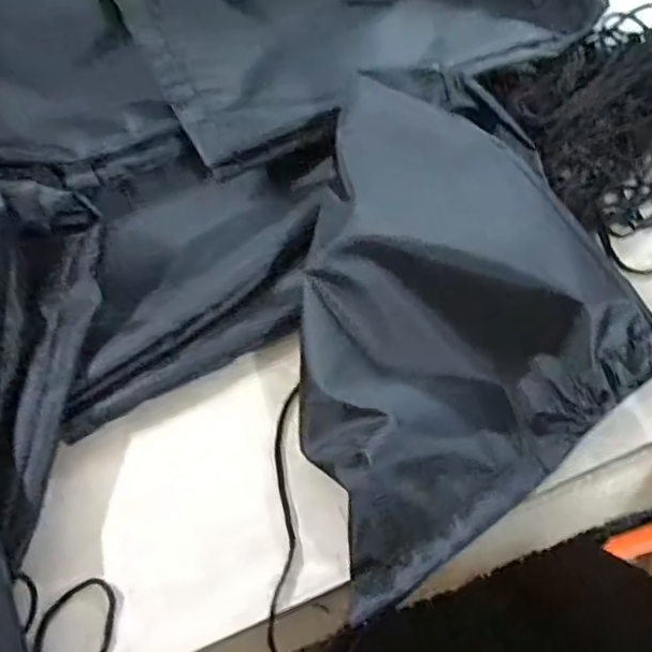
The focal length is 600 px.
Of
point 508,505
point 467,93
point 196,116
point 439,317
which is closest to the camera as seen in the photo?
point 508,505

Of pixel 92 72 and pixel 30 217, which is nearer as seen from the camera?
pixel 30 217

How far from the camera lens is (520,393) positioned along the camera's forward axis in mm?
378

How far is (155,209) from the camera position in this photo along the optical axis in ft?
1.708

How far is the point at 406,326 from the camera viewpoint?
0.408 metres

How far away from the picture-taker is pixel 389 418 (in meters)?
0.368

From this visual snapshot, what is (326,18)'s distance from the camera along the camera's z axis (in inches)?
23.44

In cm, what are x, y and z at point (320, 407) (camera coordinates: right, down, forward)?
(0.0, 5.4, 40.2)

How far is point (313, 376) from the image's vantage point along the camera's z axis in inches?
16.04

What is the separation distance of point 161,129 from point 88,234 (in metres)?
0.129

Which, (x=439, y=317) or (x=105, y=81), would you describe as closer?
(x=439, y=317)

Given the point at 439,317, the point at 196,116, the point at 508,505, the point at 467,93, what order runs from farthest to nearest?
the point at 196,116 → the point at 467,93 → the point at 439,317 → the point at 508,505

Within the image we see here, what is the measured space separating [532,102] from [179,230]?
314 mm

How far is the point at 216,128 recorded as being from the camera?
53.4cm

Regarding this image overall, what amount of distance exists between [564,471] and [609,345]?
0.093 meters

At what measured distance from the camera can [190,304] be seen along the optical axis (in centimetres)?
48.4

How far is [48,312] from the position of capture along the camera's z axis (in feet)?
1.601

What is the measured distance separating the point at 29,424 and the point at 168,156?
0.846ft

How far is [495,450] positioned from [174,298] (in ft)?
0.872

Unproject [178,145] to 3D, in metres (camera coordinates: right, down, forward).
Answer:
(-0.122, -0.159, 0.580)

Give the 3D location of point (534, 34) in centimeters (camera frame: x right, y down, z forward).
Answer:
(19.8, -27.4, 54.7)

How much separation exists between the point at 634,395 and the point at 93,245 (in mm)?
417

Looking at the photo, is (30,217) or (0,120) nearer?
(30,217)
